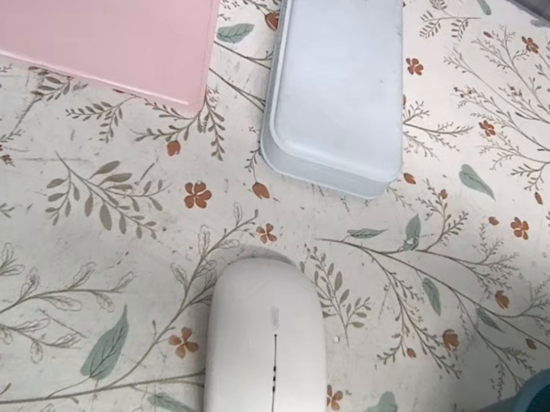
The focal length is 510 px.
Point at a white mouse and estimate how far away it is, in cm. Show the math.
Position in the image: (261, 380)
Endpoints: (205, 381), (327, 384)
Size in the image = √((327 - 205)² + (384 - 381)²) = 122 px
Physical size ≈ 5.8 cm
Distance from the camera = focal length · physical size / size in the image = 510 · 5.8 / 122 = 24.2 cm
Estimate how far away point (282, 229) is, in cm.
30.7
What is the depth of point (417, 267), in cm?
32.9
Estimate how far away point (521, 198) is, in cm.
38.8
